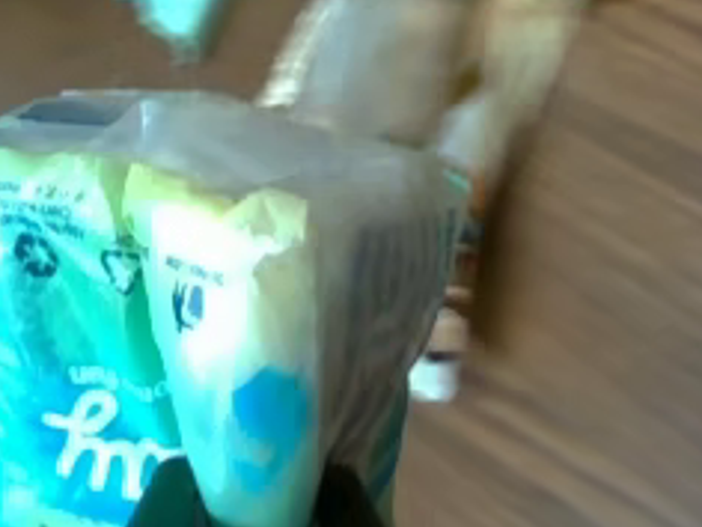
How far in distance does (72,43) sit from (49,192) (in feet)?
1.607

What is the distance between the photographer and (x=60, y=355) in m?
0.098

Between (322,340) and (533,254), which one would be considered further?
(533,254)

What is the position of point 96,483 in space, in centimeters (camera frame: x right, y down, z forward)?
(-2.7, 2.3, 10.2)

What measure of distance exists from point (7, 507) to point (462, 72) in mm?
231

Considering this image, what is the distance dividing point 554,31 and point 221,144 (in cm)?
23.8

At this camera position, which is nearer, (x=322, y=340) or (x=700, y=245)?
(x=322, y=340)

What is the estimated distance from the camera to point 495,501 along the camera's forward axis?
0.325 meters

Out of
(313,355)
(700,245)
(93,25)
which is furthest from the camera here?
(93,25)

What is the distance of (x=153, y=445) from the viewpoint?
98 mm

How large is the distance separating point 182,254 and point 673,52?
24.4 centimetres

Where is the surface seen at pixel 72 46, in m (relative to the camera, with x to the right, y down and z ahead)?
(-0.164, -0.127, 0.547)

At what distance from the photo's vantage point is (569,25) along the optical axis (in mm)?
314

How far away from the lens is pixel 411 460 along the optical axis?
350 mm

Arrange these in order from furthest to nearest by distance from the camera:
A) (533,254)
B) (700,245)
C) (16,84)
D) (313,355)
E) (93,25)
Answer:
(16,84) → (93,25) → (533,254) → (700,245) → (313,355)

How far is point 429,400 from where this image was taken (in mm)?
317

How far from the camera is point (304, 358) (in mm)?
80

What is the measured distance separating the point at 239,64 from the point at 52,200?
35.3cm

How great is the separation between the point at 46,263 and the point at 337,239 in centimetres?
3.2

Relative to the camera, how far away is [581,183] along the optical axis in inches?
12.16

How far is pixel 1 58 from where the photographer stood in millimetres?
616

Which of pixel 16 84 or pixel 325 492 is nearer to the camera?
pixel 325 492

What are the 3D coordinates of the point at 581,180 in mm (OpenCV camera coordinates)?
(72, -27, 309)
